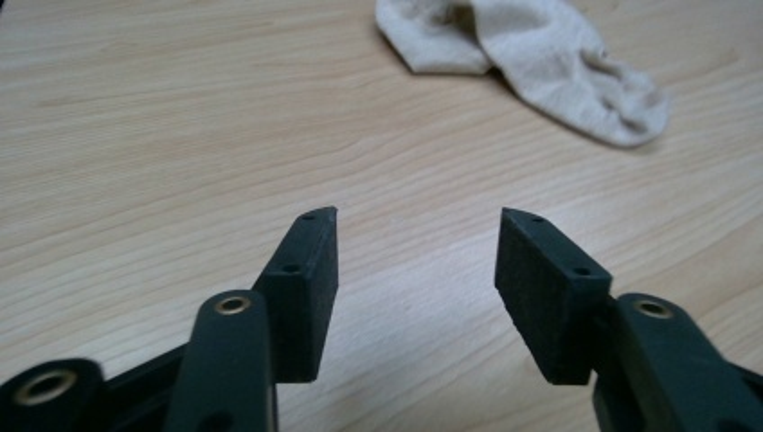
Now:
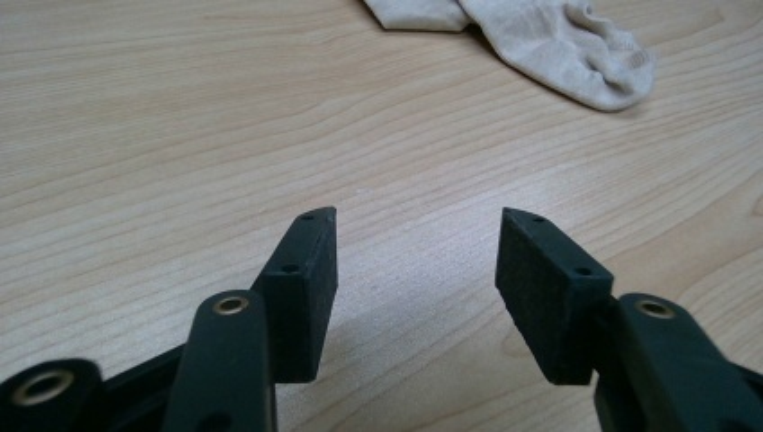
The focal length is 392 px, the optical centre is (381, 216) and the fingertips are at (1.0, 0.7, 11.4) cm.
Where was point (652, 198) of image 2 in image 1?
[668, 230]
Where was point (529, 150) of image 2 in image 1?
[550, 184]
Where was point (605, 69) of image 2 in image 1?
[621, 108]
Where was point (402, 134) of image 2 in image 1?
[432, 168]
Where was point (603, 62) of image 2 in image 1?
[619, 101]
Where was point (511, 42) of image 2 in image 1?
[532, 84]
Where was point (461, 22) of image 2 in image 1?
[484, 66]
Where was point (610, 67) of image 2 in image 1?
[626, 106]
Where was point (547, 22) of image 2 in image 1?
[565, 66]
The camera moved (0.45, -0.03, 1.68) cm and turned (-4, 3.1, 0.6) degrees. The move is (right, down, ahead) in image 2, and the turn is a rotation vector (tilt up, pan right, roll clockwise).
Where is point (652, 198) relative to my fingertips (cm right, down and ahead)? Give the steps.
Match in image 1: (668, 230)
Lens distortion: small
Without the rotation = (668, 230) rotated by (4, -3.1, -0.6) degrees = (637, 200)
Parallax in x = 637 - 652 = -15 px
Pixels from centre = 637 - 381 = 256 px
Depth = (focal length * move right - pixels from centre * move ahead) / parallax = (392 * 0.45 - 256 * 1.68) / (-15) = (176.4 - 430.08) / (-15) = -253.68 / (-15) = 16.9 cm
Right of the camera = (x - centre x) * depth / focal length = (652 - 381) * 16.9 / 392 = 11.7 cm
Down from the camera = (y - centre y) * depth / focal length = (198 - 216) * 16.9 / 392 = -0.8 cm
Offset = (right, down, depth) - fingertips = (11.7, -0.8, 16.9) - (1.0, 0.7, 11.4) = (10.7, -1.5, 5.5) cm
Is that point where the fingertips would close? no
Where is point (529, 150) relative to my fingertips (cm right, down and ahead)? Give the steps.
Match in image 1: (550, 184)
Lens distortion: small
Without the rotation = (550, 184) rotated by (4, -3.1, -0.6) degrees = (526, 156)
Parallax in y = 156 - 150 = 6 px, too small to triangulate
Depth by eye: about 17.5 cm
Right of the camera = (x - centre x) * depth / focal length = (529 - 381) * 17.5 / 392 = 6.6 cm
Down from the camera = (y - centre y) * depth / focal length = (150 - 216) * 17.5 / 392 = -2.9 cm
Offset = (right, down, depth) - fingertips = (6.6, -2.9, 17.5) - (1.0, 0.7, 11.4) = (5.6, -3.6, 6.1) cm
Is that point where the fingertips would close? no
